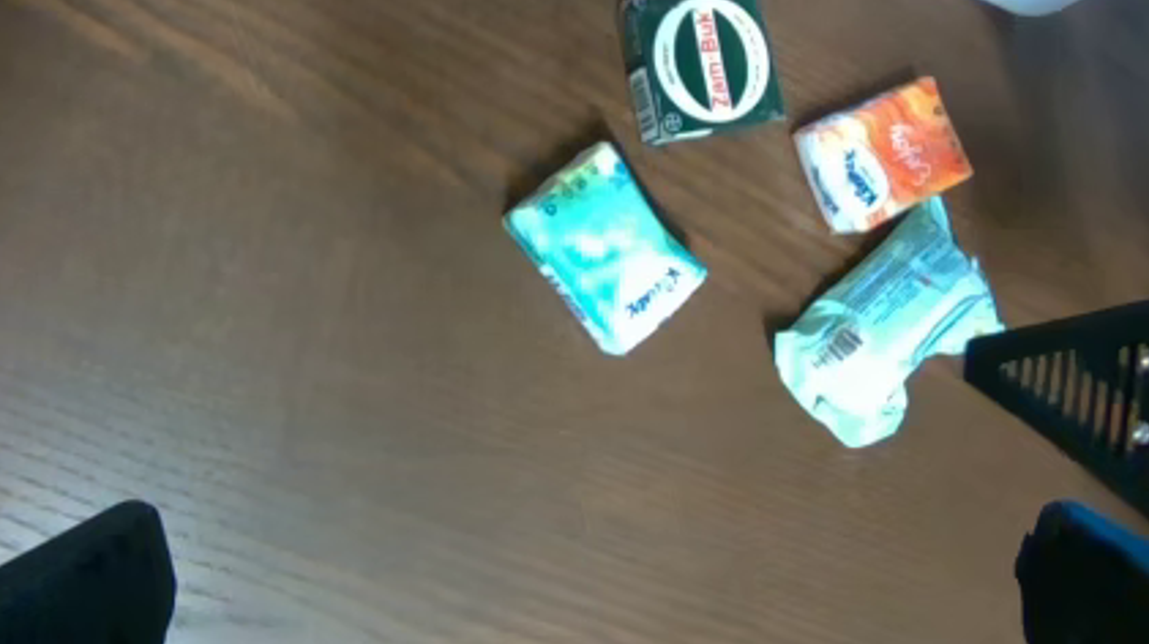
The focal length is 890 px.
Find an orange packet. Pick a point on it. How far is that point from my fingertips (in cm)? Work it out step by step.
Where the fingertips would meet: at (578, 556), depth ≈ 9.5 cm
Orange packet: at (882, 154), depth ≈ 41.1 cm
Ahead = object depth − fingertip depth = 41.1 − 9.5 = 31.6 cm
Right of the fingertips ≈ 13.8 cm
Down from the fingertips ≈ -7.5 cm
Total distance = √(ahead² + right² + down²) = √(31.6² + 13.8² + (-7.5)²) = 35.3 cm
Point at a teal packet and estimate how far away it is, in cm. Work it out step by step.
Position in the image: (596, 241)
Opposite edges: (551, 176), (664, 320)
Apparent size = √((664 − 551)² + (320 − 176)²) = 183 px
Real size ≈ 7.6 cm
Depth = focal length × real size ÷ apparent size = 890 × 7.6 ÷ 183 = 37.0 cm
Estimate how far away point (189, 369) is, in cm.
33.0
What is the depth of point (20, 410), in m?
0.310
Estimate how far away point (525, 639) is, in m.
0.365
